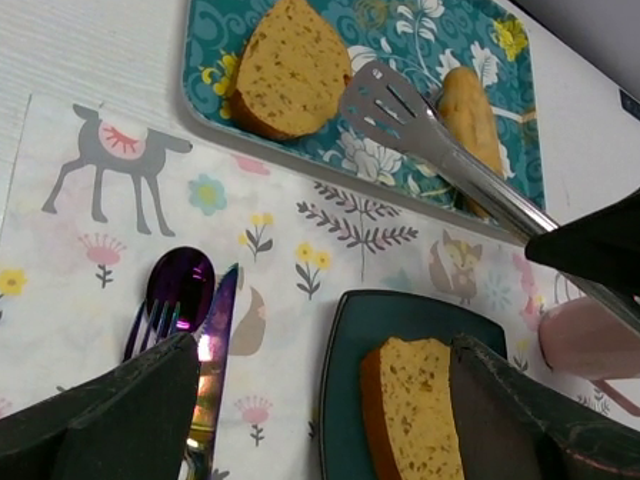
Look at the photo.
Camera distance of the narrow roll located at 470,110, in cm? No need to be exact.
Estimated at 48 cm.

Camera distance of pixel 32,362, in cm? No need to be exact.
Estimated at 28 cm.

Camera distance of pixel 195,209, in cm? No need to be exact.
Estimated at 35 cm.

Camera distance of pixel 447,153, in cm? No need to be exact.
Estimated at 35 cm.

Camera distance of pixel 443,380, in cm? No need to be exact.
Estimated at 39 cm.

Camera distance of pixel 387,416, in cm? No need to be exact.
Estimated at 35 cm.

